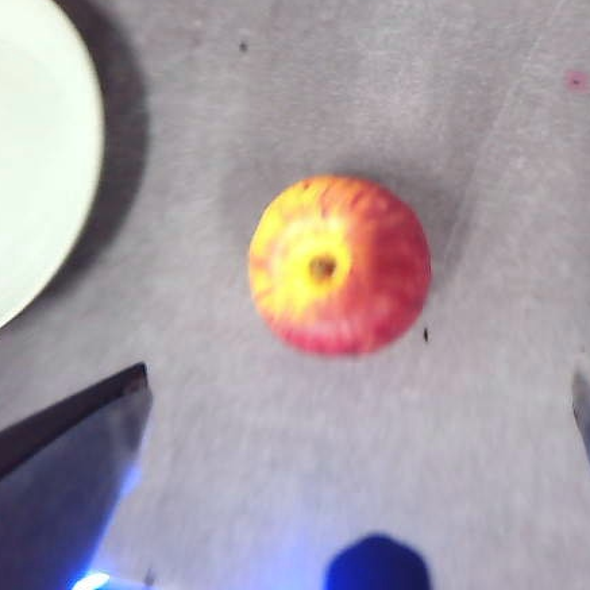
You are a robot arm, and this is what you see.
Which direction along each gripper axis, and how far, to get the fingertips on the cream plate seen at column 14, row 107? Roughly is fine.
Left: 18 centimeters / up: 3 centimeters / forward: 20 centimeters.
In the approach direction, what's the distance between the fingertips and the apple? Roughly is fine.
9 centimeters.
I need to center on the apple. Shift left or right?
Left.
